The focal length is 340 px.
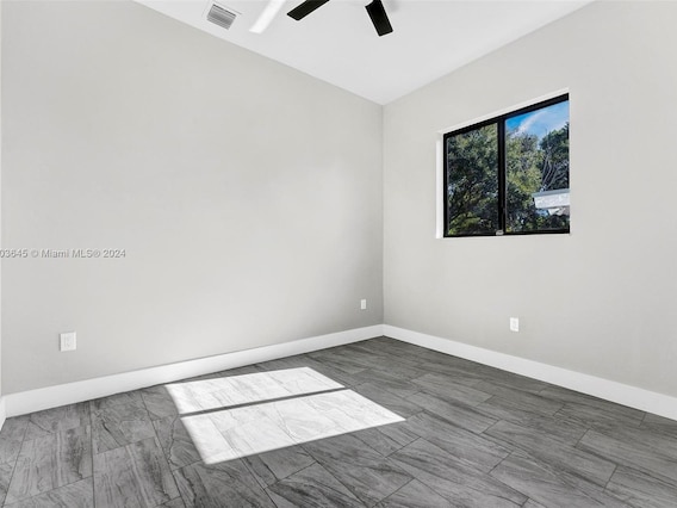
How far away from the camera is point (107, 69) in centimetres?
249

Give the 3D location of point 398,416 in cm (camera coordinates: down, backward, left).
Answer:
(101, -212, -38)

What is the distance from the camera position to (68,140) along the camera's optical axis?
7.75ft

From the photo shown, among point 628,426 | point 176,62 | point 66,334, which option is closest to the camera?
point 628,426

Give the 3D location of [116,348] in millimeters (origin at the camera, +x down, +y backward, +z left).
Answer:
(673, -2508, 1572)

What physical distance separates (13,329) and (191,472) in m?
1.55

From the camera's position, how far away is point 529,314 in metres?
2.74

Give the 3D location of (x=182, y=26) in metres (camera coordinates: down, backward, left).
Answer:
(-1.82, -2.81, 1.24)

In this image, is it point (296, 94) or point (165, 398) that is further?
point (296, 94)

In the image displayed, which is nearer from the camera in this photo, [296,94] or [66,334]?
[66,334]

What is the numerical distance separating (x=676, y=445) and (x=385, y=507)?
1.64 metres

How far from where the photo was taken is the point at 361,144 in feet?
13.1

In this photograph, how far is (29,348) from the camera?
225 centimetres

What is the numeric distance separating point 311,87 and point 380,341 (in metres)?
2.85

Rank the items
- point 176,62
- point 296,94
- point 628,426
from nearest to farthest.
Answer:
point 628,426, point 176,62, point 296,94

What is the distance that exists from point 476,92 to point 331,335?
9.17 feet

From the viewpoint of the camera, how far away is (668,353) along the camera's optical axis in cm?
204

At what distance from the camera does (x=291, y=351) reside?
3369mm

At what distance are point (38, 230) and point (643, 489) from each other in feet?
11.6

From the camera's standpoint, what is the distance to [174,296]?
2.75 metres

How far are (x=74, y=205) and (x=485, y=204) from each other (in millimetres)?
3288

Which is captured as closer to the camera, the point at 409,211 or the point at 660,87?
the point at 660,87

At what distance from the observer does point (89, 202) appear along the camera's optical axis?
2.43m
